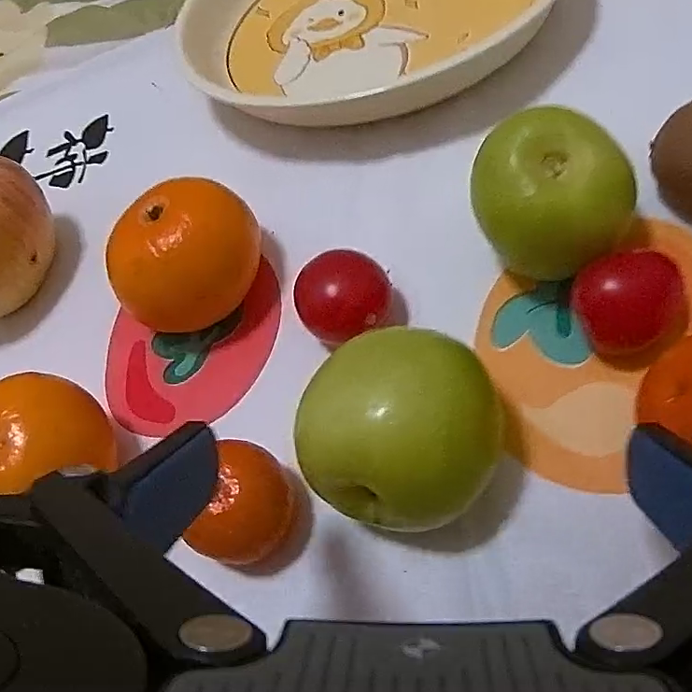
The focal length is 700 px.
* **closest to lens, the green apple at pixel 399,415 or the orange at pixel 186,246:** The green apple
